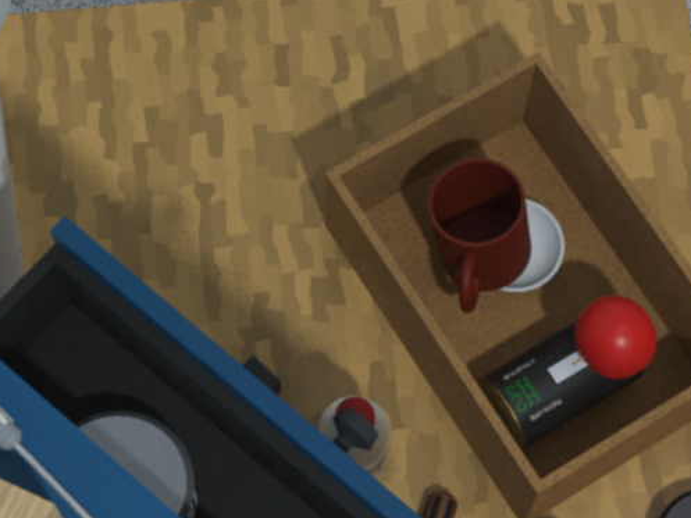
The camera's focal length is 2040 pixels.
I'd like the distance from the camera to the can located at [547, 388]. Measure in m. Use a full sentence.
The camera is separated from the can located at [547, 388] by 1.59 m.
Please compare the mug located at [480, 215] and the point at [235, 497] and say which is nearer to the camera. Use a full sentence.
Of the mug located at [480, 215] and the point at [235, 497], the camera is closer to the point at [235, 497].
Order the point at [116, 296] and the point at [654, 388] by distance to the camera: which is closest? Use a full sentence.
The nearer to the camera, of the point at [116, 296] and the point at [654, 388], is the point at [116, 296].
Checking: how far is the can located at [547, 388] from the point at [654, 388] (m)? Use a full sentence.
distance from the can located at [547, 388] to the point at [654, 388] is roughly 0.12 m
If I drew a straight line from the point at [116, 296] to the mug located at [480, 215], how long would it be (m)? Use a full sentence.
The point at [116, 296] and the mug located at [480, 215] are 0.61 m apart.
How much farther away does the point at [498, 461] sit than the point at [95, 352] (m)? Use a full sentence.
Behind the point at [95, 352], at a greater camera distance, sits the point at [498, 461], by 0.39 m.
